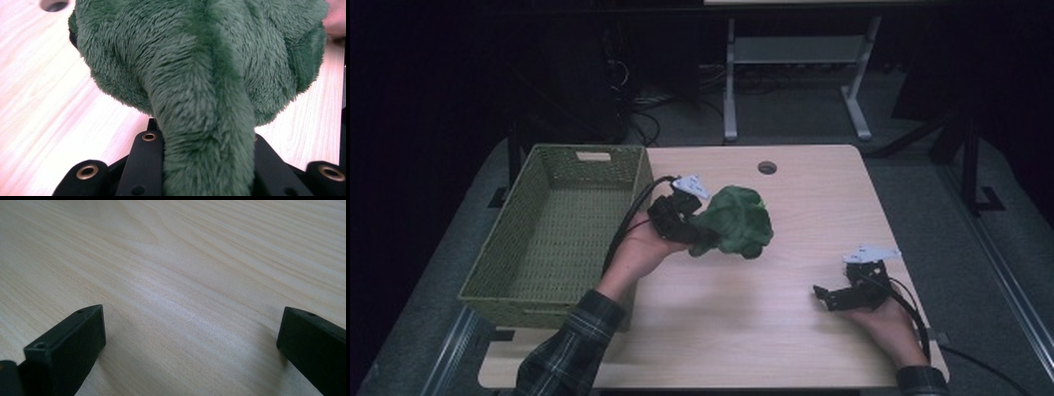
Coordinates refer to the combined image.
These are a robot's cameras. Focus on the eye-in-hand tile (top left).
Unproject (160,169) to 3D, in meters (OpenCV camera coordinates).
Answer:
(-0.004, 0.025, 0.062)

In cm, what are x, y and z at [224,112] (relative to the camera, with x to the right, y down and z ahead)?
(1.8, 0.5, 6.2)

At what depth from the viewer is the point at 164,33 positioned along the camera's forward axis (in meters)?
0.067

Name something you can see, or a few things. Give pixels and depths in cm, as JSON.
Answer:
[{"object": "plush toy", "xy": [196, 70], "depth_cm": 6.4}]

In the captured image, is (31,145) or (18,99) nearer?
(31,145)

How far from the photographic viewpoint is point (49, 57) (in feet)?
0.896

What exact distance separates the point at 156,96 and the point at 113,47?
2.8 centimetres

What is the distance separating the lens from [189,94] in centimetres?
6.3

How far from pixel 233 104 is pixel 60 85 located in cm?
26.8

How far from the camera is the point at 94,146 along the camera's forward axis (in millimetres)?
224

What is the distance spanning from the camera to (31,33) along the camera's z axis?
0.289 metres

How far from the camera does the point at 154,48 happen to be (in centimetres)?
6.8

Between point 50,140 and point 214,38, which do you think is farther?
point 50,140

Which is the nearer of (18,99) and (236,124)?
(236,124)

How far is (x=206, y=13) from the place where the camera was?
6.6 centimetres

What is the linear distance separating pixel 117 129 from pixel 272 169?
206mm

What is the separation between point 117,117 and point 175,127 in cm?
19.4

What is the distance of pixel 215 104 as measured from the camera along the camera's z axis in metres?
0.062
